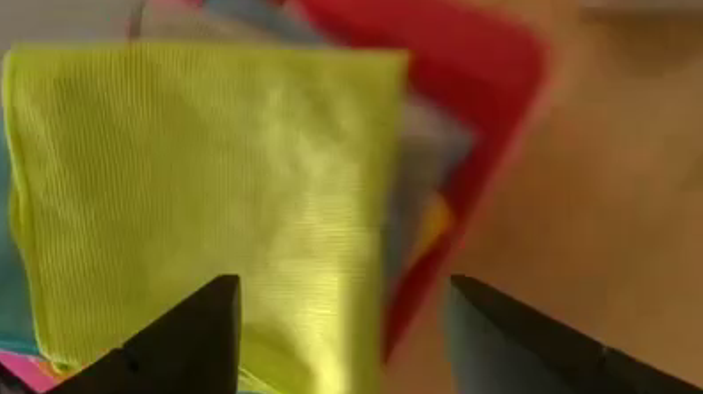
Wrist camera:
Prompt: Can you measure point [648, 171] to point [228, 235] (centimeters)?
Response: 19.6

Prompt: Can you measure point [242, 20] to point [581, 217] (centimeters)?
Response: 18.3

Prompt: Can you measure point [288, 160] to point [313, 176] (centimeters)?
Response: 1.1

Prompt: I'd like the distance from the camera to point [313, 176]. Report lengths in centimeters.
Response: 21.1

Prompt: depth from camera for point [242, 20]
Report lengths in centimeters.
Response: 25.1

